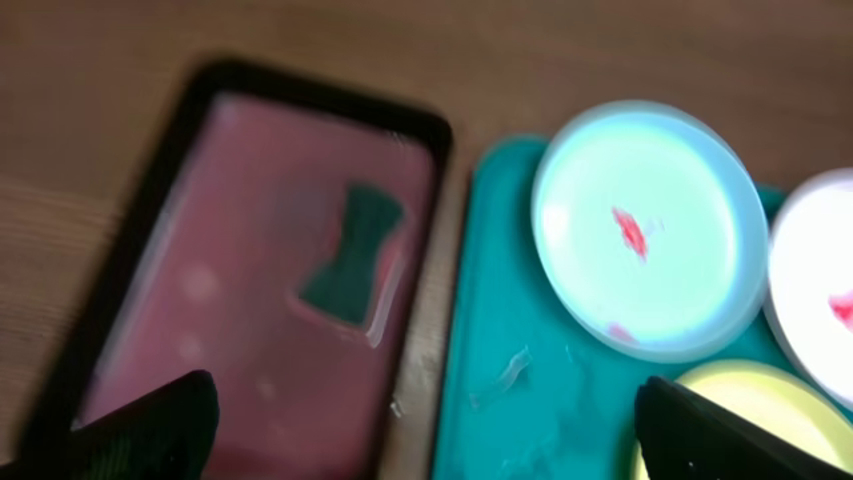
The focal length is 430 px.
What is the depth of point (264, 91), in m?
0.323
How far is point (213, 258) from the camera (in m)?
0.291
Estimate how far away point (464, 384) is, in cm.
29.1
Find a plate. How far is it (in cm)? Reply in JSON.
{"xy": [649, 224], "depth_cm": 33.2}
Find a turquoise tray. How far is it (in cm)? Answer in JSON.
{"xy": [543, 431], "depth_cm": 29.0}
